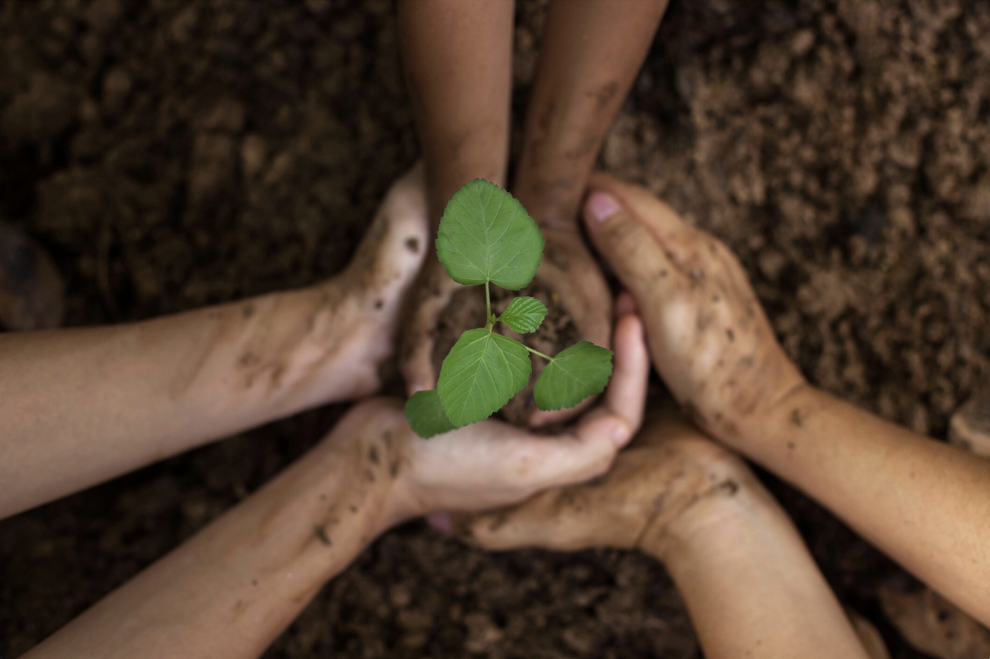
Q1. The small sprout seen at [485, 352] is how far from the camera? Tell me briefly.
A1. Around 44 centimetres.

